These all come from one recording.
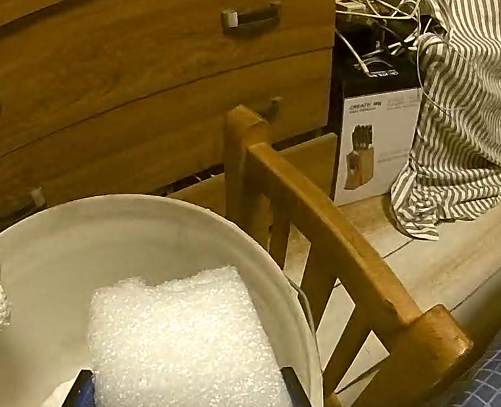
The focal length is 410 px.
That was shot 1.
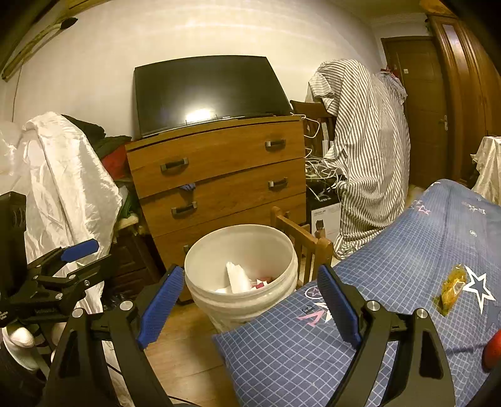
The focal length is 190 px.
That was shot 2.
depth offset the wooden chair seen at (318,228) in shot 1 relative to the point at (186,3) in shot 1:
-23.7 cm
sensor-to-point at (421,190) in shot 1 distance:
94.8 cm
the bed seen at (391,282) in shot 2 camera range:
28.2 cm
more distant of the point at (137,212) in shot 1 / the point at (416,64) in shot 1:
the point at (416,64) in shot 1
